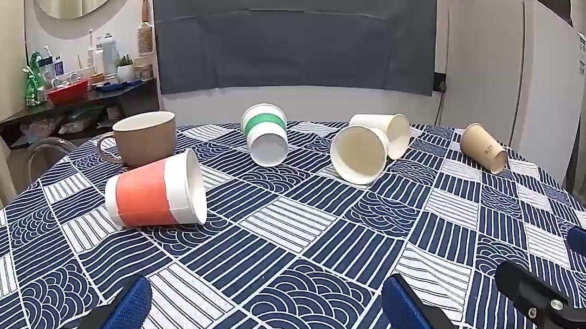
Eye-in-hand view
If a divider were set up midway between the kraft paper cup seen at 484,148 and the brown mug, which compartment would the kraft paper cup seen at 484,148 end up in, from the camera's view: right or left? Right.
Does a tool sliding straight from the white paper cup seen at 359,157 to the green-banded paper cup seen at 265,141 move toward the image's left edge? Yes.
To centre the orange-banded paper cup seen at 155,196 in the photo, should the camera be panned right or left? Left.
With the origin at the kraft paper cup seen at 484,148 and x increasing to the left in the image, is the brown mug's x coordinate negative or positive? Positive.
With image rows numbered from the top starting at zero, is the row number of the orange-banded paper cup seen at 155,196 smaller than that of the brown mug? No.
